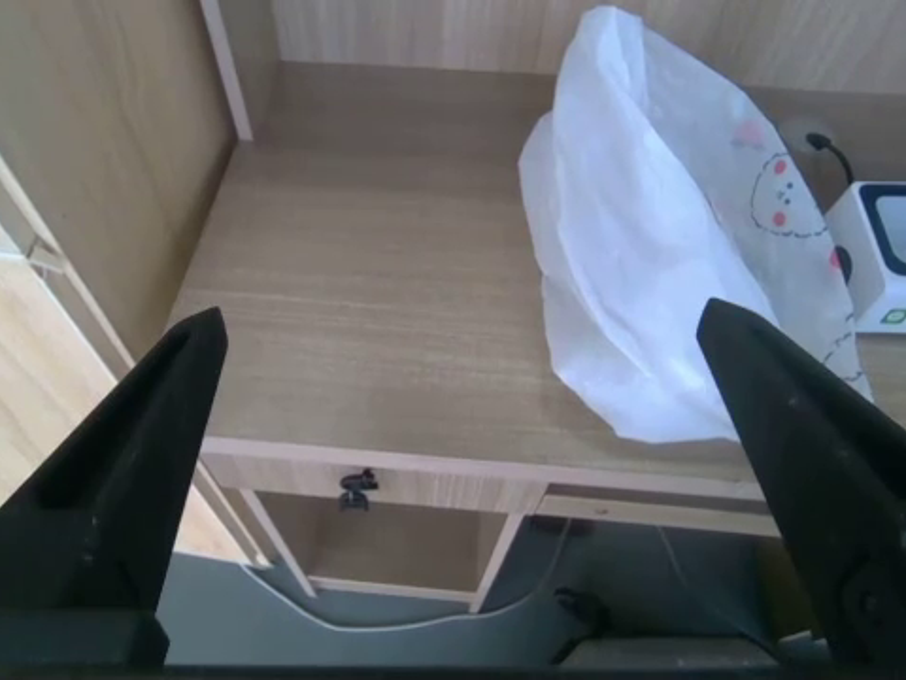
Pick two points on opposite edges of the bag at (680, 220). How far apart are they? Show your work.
Physical span ≈ 22.4 cm
Edge pixels: (536, 251), (809, 193)
Span in the image = √((809 − 536)² + (251 − 193)²) = 279 px
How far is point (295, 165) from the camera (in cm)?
59.8
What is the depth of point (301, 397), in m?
0.455
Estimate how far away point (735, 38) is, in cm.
62.9
